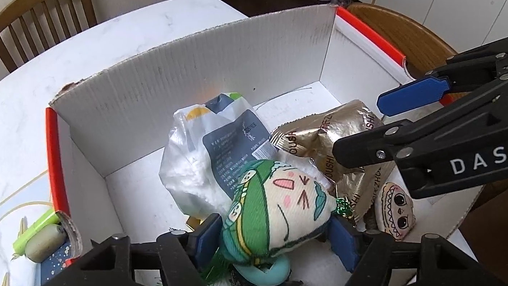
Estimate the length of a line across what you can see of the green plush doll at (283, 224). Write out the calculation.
Physical size ≈ 4.8 cm
Endpoints: (232, 202), (314, 237)
Apparent size = √((314 − 232)² + (237 − 202)²) = 89 px
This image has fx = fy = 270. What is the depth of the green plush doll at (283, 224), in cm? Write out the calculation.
Depth = focal length × physical size / apparent size = 270 × 4.8 / 89 = 14.6 cm
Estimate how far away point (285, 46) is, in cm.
25.3
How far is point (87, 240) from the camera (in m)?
0.121
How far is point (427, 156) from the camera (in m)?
0.083
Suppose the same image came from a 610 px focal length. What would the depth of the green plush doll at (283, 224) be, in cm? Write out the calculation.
Depth = focal length × physical size / apparent size = 610 × 4.8 / 89 = 32.9 cm
